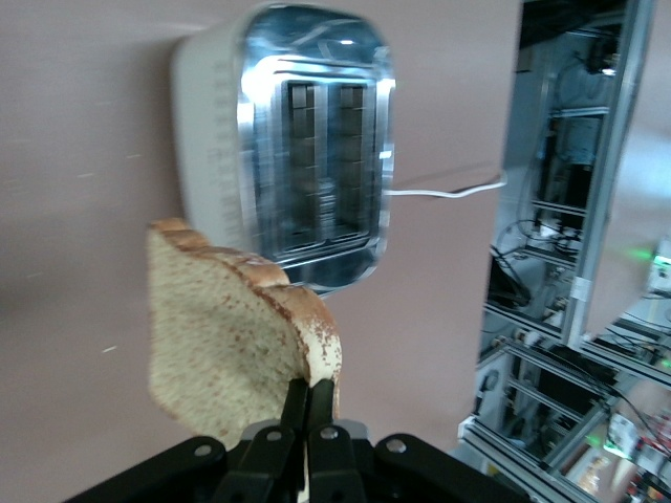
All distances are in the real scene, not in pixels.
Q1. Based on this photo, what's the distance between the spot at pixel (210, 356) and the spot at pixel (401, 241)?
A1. 55.2 centimetres

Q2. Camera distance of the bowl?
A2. This photo doesn't show any bowl.

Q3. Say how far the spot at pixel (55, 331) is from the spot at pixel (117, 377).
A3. 9.0 centimetres

